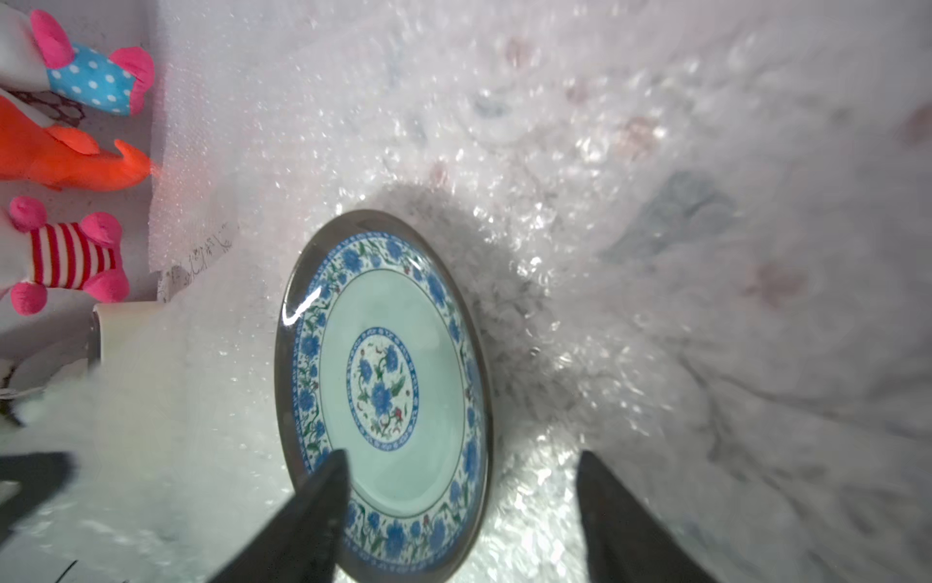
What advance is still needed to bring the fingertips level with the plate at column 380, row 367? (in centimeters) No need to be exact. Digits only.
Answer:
7
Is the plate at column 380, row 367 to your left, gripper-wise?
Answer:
yes
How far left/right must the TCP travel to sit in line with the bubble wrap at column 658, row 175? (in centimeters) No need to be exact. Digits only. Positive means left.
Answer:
-6
